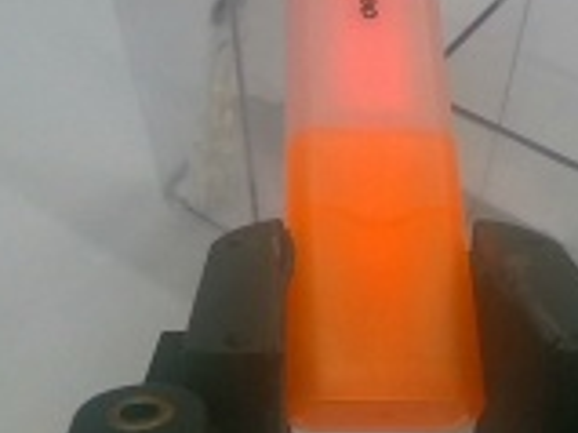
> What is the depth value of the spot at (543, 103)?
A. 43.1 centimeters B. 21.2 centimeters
B
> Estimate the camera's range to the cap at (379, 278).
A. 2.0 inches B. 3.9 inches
B
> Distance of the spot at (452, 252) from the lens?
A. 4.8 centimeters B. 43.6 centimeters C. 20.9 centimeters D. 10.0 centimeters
D
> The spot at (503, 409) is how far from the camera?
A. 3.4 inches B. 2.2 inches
A
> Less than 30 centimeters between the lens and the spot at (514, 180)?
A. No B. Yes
B
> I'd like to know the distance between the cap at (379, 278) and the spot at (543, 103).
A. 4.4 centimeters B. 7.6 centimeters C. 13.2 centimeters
C
